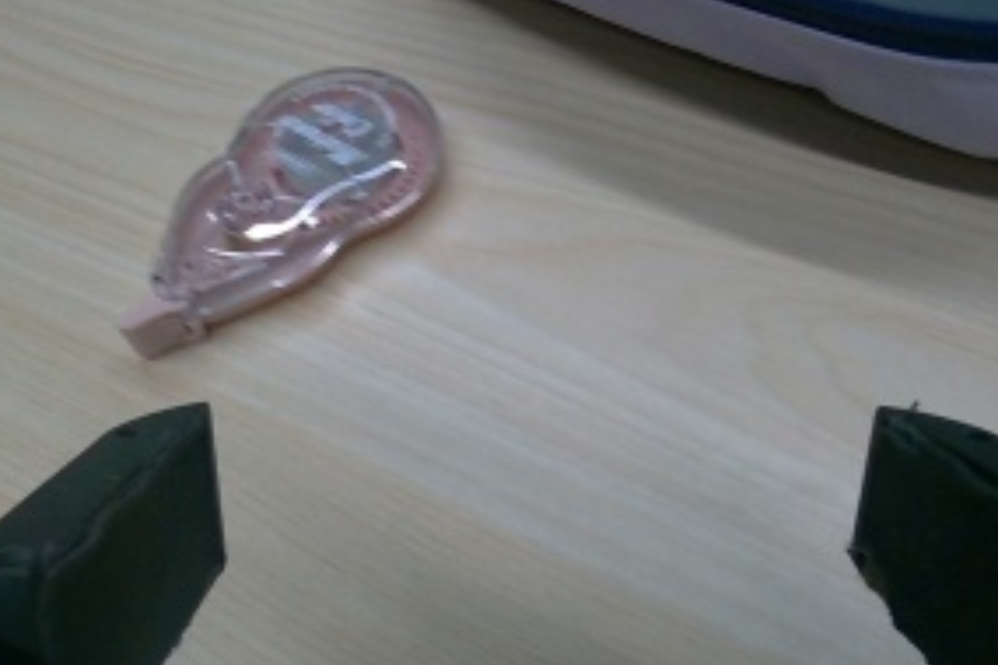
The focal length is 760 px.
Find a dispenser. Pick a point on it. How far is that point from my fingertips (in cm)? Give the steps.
Where the fingertips would meet: at (528, 432), depth ≈ 11.2 cm
Dispenser: at (292, 190), depth ≈ 18.5 cm
Forward = object depth - fingertip depth = 18.5 - 11.2 = 7.3 cm
Right of the fingertips ≈ -5.2 cm
Down from the fingertips ≈ -5.5 cm
Total distance = √(forward² + right² + down²) = √(7.3² + (-5.2)² + (-5.5)²) = 10.5 cm
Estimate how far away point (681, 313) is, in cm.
16.6
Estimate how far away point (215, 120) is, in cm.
20.9
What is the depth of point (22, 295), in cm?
18.1
